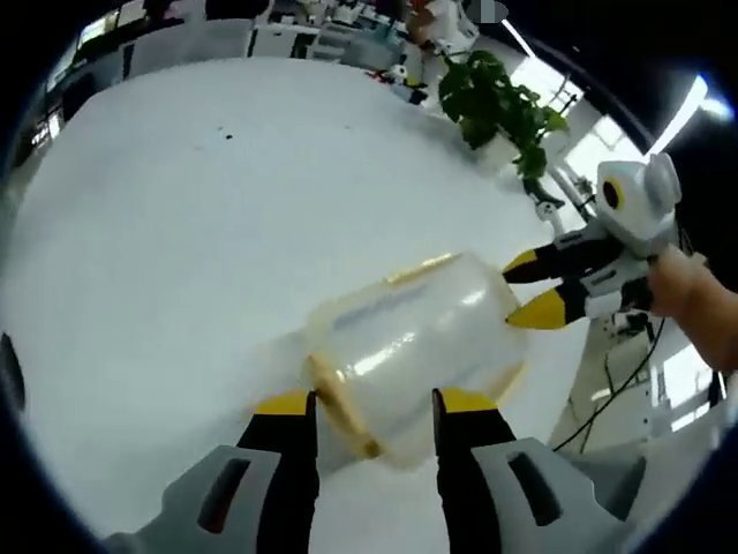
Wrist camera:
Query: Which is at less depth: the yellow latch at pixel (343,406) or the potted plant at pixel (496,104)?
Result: the yellow latch
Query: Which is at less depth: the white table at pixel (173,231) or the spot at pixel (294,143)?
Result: the white table at pixel (173,231)
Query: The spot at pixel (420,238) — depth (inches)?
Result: ~11.8 inches
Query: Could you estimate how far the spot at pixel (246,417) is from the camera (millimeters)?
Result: ~136 millimeters
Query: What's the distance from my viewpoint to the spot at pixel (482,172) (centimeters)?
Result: ~53.2 centimeters
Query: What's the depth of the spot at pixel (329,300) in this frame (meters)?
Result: ~0.209 meters
